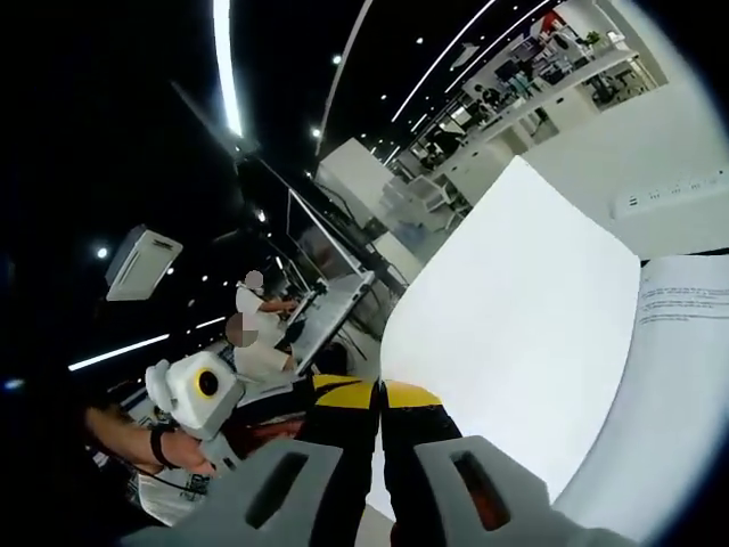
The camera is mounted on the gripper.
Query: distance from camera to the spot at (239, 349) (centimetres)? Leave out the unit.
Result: 143.1
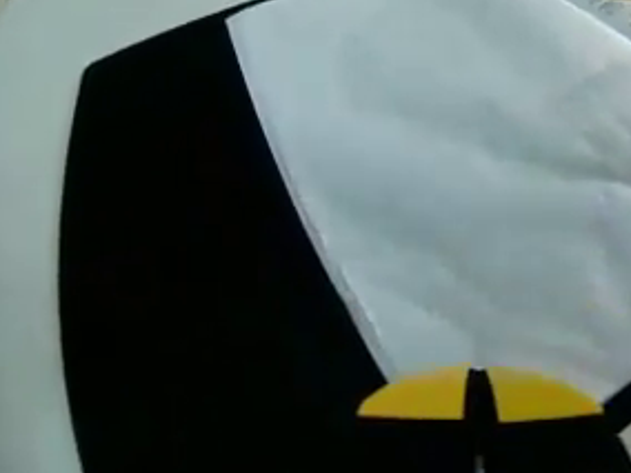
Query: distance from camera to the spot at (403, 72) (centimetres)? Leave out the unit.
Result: 21.2
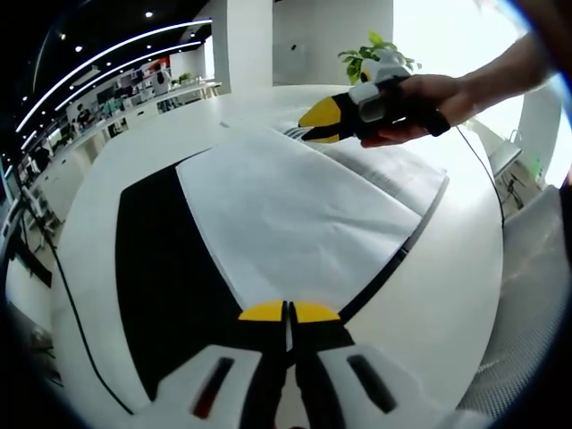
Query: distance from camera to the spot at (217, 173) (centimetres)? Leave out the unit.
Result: 23.5
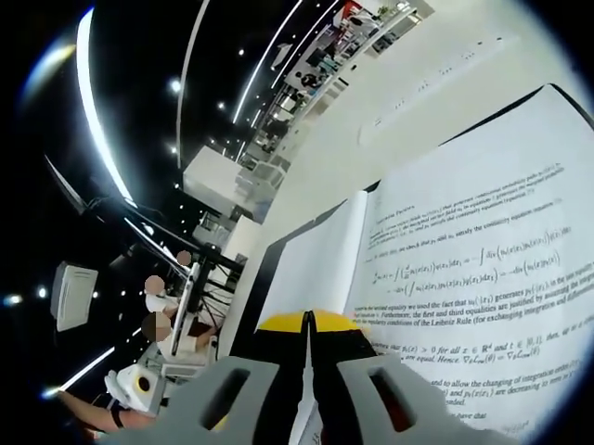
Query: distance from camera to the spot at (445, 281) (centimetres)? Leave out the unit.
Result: 6.8
